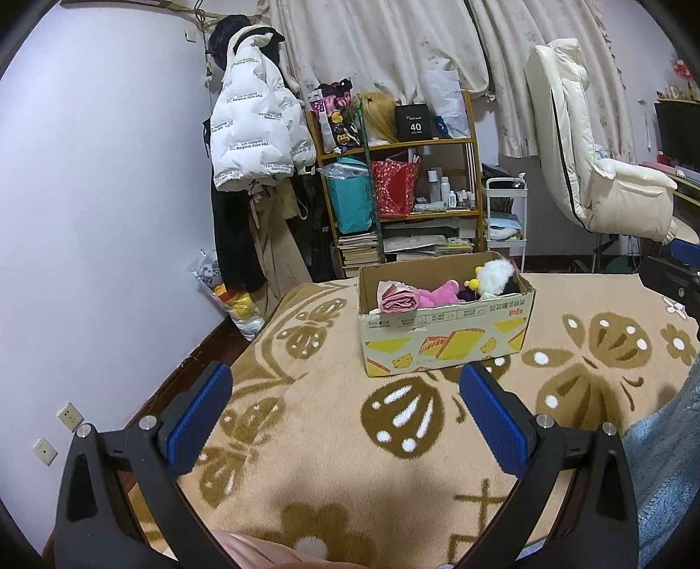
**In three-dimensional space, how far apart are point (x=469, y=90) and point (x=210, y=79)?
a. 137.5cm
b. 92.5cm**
a.

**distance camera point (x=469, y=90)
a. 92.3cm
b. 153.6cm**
a.

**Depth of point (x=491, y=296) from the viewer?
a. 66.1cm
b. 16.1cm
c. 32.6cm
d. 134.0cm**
c.

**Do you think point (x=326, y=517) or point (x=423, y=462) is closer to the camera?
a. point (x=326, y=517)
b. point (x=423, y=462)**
a.

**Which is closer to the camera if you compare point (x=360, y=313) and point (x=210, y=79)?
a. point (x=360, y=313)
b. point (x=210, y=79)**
a.

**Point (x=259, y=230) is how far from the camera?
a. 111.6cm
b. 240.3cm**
a.

